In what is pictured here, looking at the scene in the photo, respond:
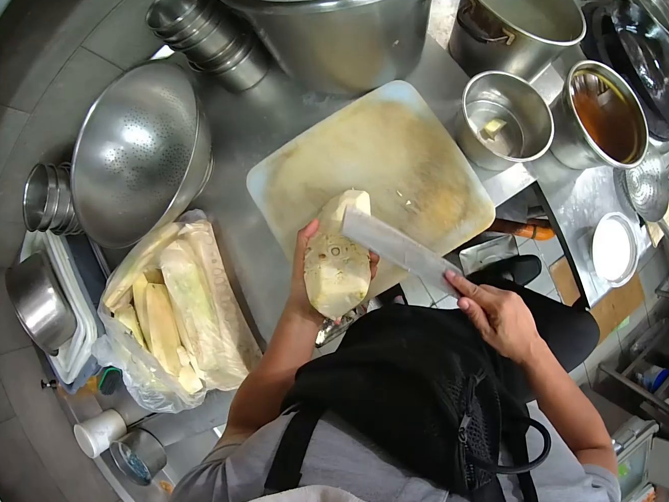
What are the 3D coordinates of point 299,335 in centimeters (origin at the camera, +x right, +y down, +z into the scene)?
(-5.1, 12.0, 43.4)

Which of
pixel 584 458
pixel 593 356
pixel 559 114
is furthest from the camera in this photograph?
pixel 593 356

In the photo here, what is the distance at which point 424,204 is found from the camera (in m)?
0.554

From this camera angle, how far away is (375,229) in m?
0.405

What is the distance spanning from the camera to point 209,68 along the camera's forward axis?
1.739 ft

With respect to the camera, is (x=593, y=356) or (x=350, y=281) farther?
(x=593, y=356)

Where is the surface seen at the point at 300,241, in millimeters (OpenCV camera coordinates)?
(-50, -14, 457)

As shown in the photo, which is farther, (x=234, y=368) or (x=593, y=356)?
(x=593, y=356)

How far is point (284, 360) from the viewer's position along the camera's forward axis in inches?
16.42

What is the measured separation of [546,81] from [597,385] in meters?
1.637

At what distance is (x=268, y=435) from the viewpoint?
9.17 inches

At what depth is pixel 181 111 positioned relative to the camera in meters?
0.585

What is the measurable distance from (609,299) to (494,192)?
1.373 meters

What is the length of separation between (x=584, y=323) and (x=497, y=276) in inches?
15.67

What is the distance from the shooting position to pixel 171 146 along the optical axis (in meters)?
0.633

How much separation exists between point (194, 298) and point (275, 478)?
40.7 cm

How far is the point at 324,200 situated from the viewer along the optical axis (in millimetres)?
589

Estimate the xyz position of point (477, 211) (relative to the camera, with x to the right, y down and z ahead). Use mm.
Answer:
(268, -77, 537)

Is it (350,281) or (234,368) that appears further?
(234,368)

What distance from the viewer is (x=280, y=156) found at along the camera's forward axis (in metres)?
0.592

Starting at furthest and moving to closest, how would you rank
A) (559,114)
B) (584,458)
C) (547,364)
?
1. (559,114)
2. (547,364)
3. (584,458)

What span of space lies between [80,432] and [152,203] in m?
0.688

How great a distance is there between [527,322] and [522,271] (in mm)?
677
